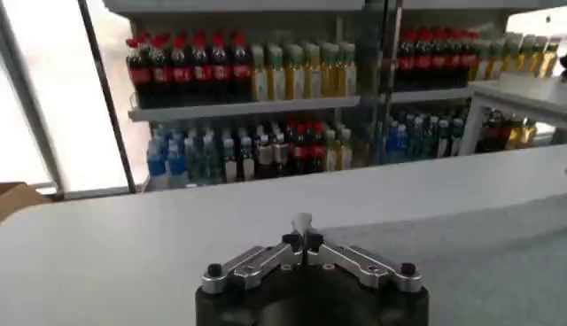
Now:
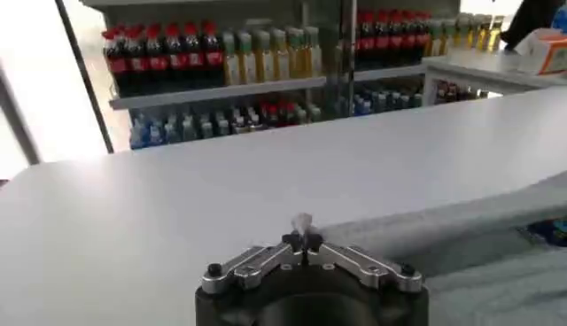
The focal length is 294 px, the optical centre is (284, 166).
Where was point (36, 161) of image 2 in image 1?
[53, 166]
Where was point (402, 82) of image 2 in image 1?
[440, 104]
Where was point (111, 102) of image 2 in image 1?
[130, 113]
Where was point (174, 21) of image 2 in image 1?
[202, 31]
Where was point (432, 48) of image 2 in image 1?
[478, 70]
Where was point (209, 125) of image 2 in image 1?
[231, 142]
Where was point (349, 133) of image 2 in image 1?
[415, 185]
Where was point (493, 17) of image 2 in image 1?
[549, 39]
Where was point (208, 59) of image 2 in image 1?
[235, 73]
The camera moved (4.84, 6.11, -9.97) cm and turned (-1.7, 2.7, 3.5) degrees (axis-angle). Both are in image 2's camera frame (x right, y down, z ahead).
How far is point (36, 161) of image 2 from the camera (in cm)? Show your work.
In image 1: (53, 166)
Lens distortion: small
With the camera's turn undone = (53, 166) rotated by (1.7, -2.7, -3.5) degrees = (30, 172)
Parallax in y = 172 - 161 = 11 px
Pixels from centre = 172 - 166 = 6 px
Depth = (focal length · move down - pixels from centre · move ahead) / parallax = (294 · 6.11 - 6 · (-9.97)) / 11 = (1796.34 - (-59.82)) / 11 = 1856.16 / 11 = 168.7 cm
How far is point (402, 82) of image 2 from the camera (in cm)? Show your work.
In image 1: (440, 104)
Lens distortion: small
With the camera's turn undone = (440, 104) rotated by (1.7, -2.7, -3.5) degrees = (419, 88)
Parallax in x = 419 - 402 = 17 px
Pixels from centre = 419 - 284 = 135 px
Depth = (focal length · move right - pixels from centre · move ahead) / parallax = (294 · 4.84 - 135 · (-9.97)) / 17 = (1422.96 - (-1345.95)) / 17 = 2768.91 / 17 = 162.9 cm
